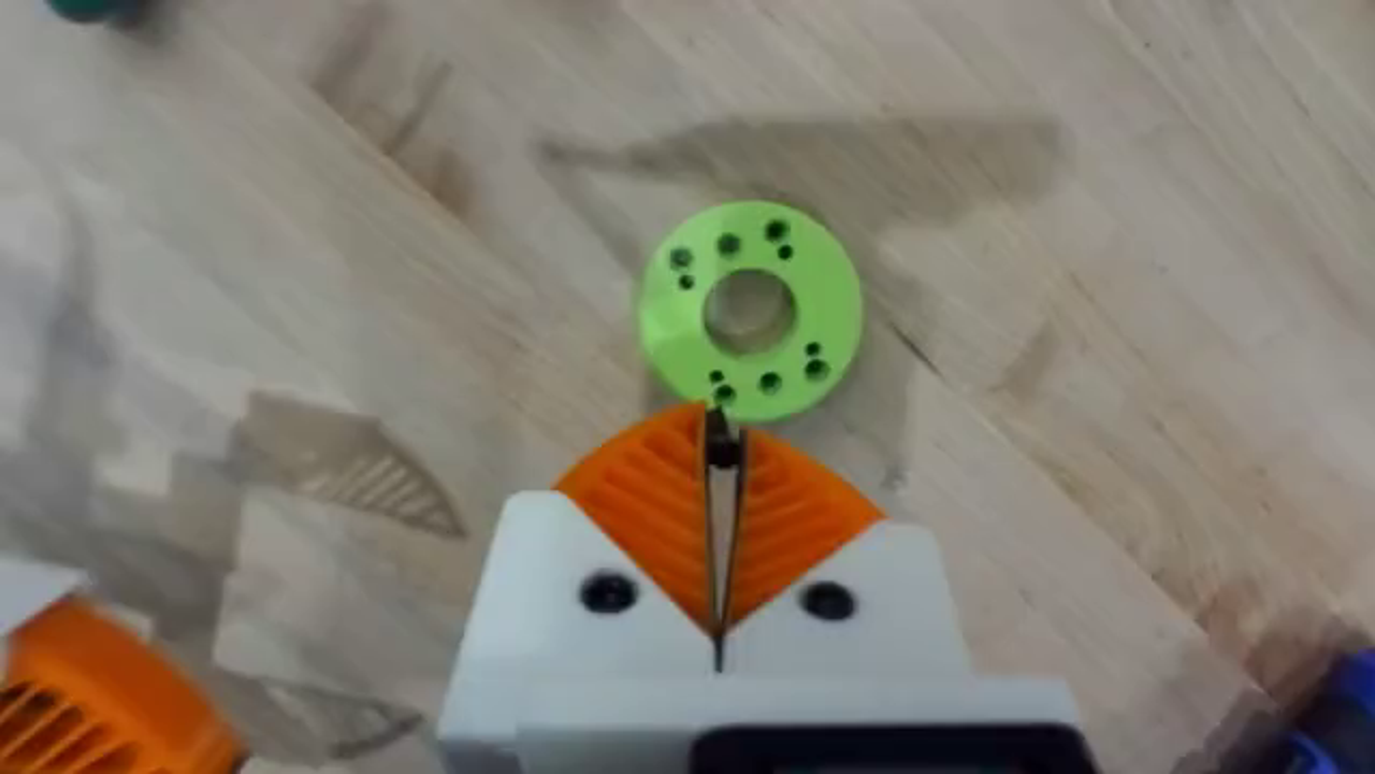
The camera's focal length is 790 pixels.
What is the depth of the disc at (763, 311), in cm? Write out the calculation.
True size ≈ 8.8 cm
Edge pixels: (639, 311), (862, 311)
Apparent size = 862 − 639 = 223 px
Distance from the camera = focal length × true size ÷ apparent size = 790 × 8.8 ÷ 223 = 31.2 cm
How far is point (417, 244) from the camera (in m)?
0.322
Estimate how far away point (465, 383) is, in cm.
33.6
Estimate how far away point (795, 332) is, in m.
0.309
